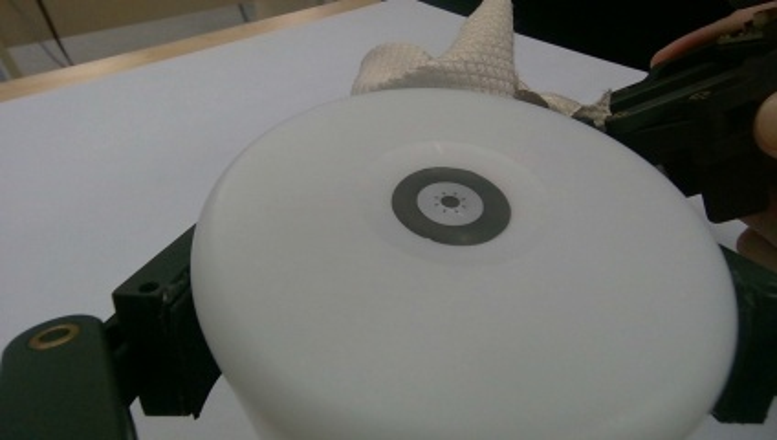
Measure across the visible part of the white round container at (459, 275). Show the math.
Physical size ~ 8.4 cm
Opposite edges: (191, 264), (724, 264)
Apparent size = 724 - 191 = 533 px
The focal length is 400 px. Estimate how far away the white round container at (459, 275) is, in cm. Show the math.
Distance = focal length * physical size / apparent size = 400 * 8.4 / 533 = 6.3 cm
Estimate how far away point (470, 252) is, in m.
0.062
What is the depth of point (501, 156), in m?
0.078
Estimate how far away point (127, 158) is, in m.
0.268
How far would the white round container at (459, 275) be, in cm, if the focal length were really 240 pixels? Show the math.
Distance = focal length * physical size / apparent size = 240 * 8.4 / 533 = 3.8 cm
